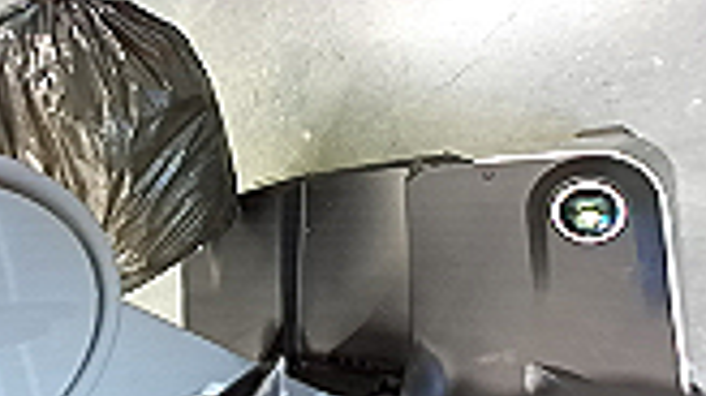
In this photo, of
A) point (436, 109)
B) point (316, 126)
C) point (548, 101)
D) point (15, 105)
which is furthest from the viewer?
point (316, 126)

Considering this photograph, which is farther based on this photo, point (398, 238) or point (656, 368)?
point (398, 238)

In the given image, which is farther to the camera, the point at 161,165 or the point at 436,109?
the point at 436,109

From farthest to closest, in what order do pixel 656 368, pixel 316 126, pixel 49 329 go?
pixel 316 126
pixel 656 368
pixel 49 329

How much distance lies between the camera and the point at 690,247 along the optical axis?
0.51 m

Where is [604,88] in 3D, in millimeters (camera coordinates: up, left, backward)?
(156, -356, -549)

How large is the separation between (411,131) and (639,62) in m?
0.34

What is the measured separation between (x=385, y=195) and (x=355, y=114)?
1.004ft

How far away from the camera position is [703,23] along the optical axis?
0.49 m

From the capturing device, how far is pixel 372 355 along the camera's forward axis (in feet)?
1.57

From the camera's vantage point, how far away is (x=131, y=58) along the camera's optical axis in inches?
15.12

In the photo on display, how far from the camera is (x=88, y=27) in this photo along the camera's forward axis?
0.37 metres

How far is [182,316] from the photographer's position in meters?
0.65

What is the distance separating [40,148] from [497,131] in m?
0.60

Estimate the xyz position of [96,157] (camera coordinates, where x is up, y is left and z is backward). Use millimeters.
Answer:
(40, 249, -377)

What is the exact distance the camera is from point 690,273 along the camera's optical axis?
514mm

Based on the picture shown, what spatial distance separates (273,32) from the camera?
84.4cm

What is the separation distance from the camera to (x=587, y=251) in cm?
33.6

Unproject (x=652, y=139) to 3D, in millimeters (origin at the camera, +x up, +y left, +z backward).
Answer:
(79, -405, -526)

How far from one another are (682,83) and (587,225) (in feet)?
1.11

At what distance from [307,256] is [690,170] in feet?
1.71

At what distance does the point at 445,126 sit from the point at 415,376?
42.3 centimetres

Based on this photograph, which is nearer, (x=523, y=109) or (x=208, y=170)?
(x=208, y=170)
